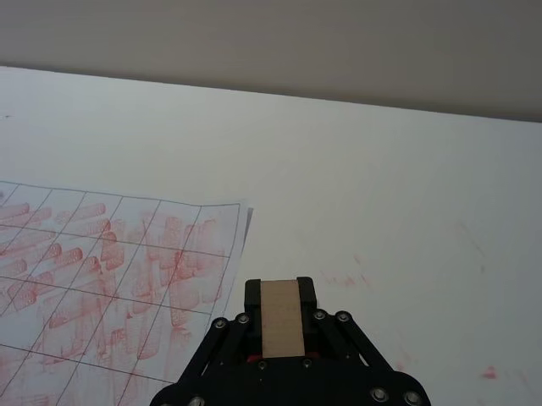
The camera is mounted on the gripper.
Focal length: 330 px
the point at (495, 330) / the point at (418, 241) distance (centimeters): 6.4
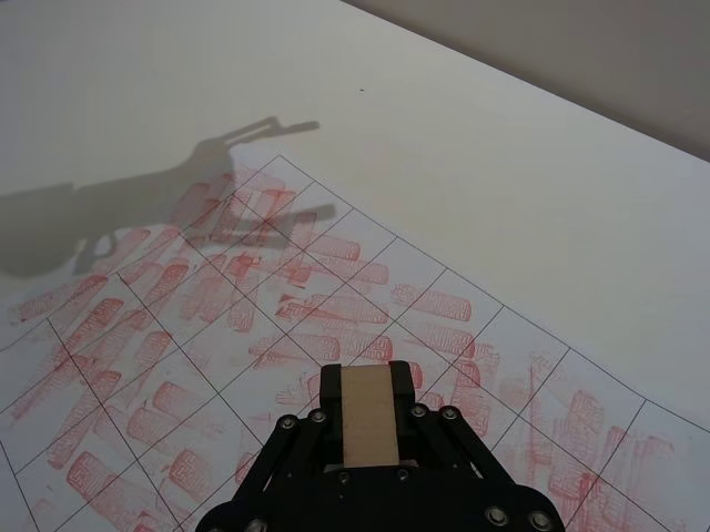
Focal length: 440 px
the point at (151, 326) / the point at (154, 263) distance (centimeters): 3.8
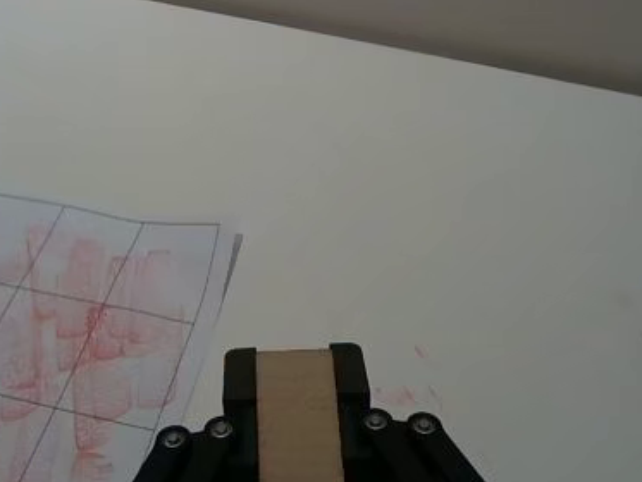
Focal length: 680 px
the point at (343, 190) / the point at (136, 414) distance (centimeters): 11.5
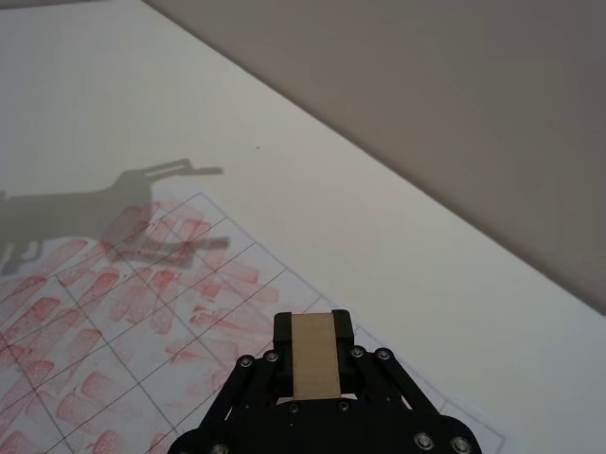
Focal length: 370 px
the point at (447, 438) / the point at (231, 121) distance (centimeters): 30.5
